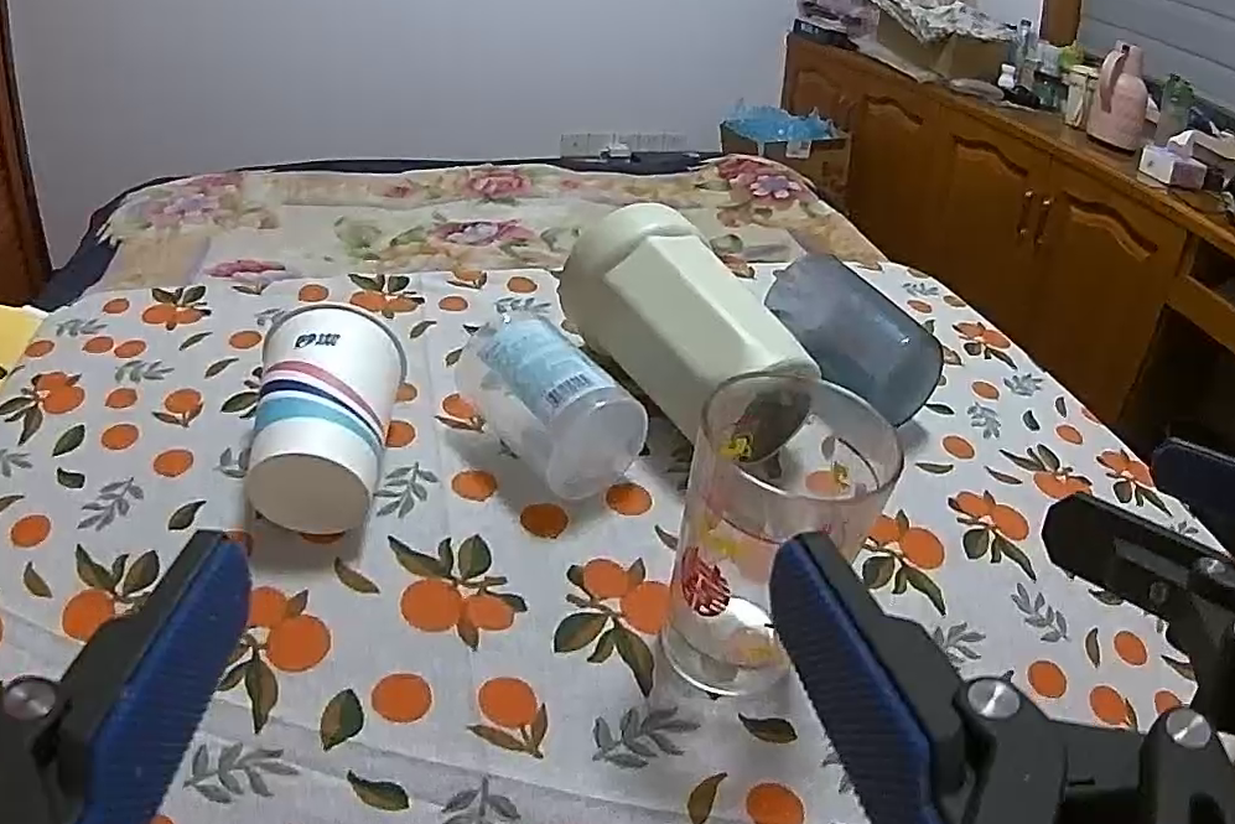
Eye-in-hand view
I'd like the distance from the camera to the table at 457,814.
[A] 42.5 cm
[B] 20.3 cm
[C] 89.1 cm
B
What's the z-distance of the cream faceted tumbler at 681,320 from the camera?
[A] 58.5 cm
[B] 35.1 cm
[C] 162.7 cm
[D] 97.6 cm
B
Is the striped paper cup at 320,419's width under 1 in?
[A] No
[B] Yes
A
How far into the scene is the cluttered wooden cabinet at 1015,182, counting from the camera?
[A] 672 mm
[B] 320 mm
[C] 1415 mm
C
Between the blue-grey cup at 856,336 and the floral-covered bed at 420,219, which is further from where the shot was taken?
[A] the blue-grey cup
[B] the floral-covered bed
B
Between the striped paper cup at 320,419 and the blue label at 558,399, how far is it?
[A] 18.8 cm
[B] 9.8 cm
B
